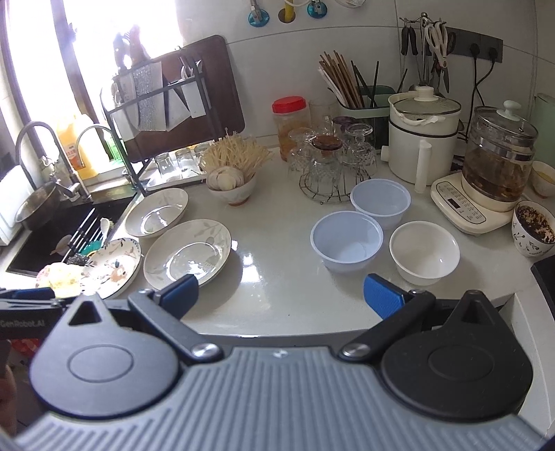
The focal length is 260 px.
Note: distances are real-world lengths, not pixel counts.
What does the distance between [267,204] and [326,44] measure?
50.9cm

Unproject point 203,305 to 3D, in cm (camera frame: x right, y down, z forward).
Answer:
(-12.8, 12.7, 44.2)

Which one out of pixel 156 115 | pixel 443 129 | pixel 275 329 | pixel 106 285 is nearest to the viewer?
pixel 275 329

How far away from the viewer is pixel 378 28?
530 millimetres

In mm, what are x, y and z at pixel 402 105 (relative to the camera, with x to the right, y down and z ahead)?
(300, -305, 497)

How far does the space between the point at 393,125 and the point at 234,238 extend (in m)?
0.462

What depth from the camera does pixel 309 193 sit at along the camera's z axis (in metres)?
0.616

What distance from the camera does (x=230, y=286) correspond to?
46.3 cm

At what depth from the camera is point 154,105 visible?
0.582m

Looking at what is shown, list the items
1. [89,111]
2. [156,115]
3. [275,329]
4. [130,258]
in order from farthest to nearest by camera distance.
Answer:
[89,111] → [156,115] → [130,258] → [275,329]

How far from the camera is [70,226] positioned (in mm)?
929

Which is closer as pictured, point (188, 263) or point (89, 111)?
point (188, 263)

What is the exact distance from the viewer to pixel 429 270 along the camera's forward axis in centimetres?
39.3

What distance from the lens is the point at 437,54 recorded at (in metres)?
0.463

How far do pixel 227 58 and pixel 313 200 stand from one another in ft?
1.611

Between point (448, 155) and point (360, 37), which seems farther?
point (360, 37)

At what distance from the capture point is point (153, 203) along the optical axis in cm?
68.9

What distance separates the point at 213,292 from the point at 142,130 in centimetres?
52.6

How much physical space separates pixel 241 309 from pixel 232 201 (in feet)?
0.927

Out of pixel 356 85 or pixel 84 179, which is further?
pixel 84 179

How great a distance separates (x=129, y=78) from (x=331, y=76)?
21.28 inches

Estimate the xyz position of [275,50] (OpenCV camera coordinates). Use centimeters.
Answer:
(0.3, -53.9, 61.3)

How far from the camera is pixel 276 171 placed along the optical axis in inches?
28.72
